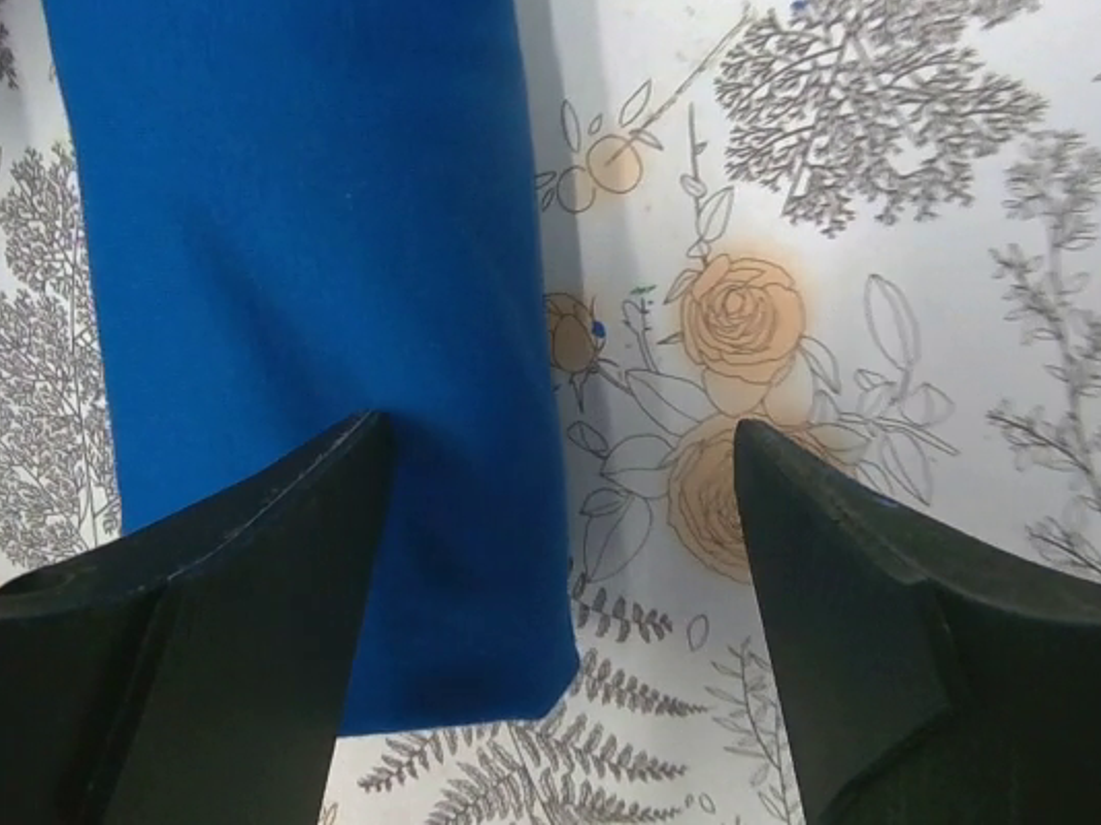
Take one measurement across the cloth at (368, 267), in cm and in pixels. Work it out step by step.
True size ≈ 8.6 cm
Edge pixels: (97, 294), (536, 251)
Size in the image = √((536 - 97)² + (294 - 251)²) = 441 px
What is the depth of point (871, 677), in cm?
8.2
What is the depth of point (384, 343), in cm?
14.7
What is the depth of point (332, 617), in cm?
11.5
